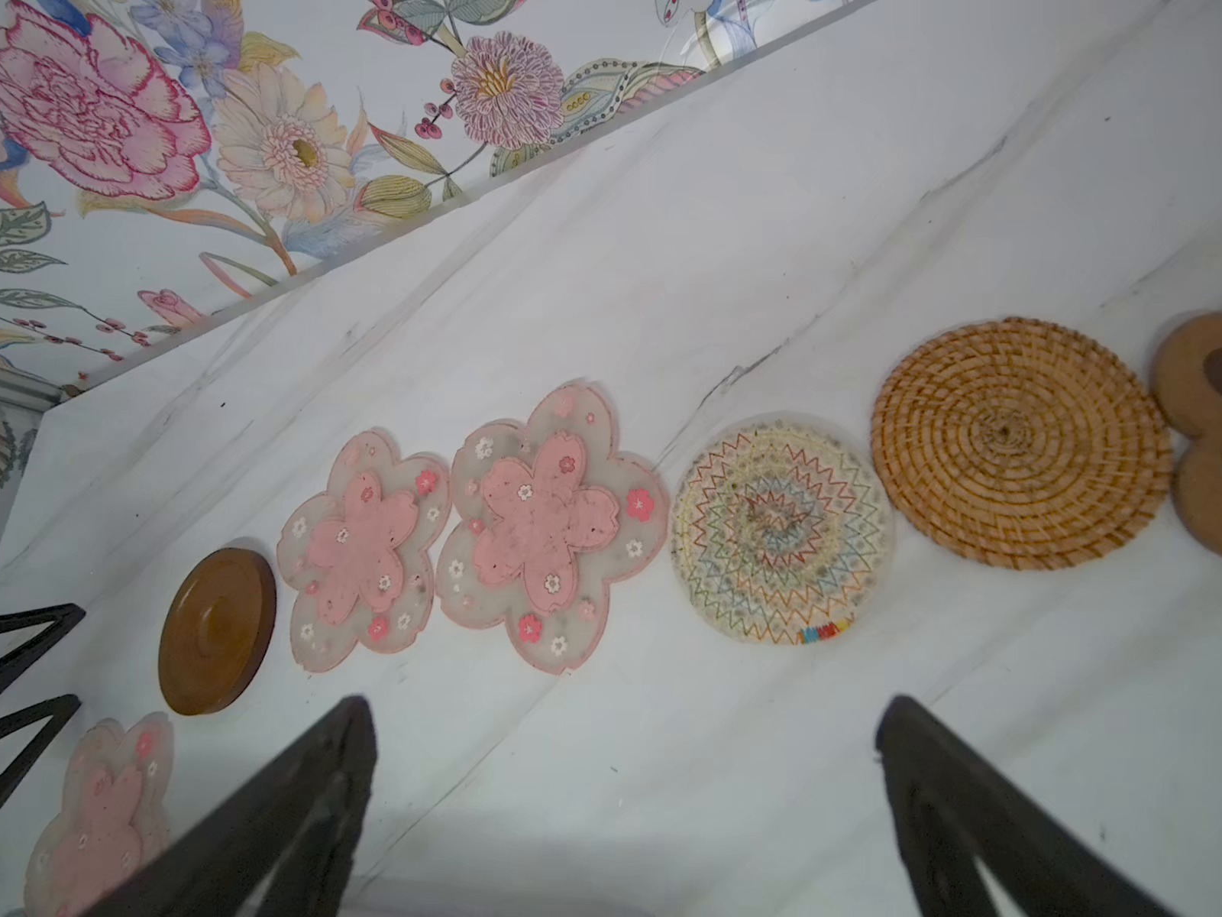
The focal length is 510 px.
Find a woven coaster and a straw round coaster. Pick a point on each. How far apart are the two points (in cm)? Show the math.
Woven coaster: at (780, 523), depth ≈ 25.1 cm
Straw round coaster: at (1024, 456), depth ≈ 22.1 cm
Difference in the image plane ≈ 10.2 cm
Depth difference = 25.1 − 22.1 = 3.0 cm
Straight-line distance = √(difference in the image plane² + depth difference²) = √(10.2² + 3.0²) = 10.6 cm
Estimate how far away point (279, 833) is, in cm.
7.1
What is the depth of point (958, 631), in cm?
21.5
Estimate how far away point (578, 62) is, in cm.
39.5
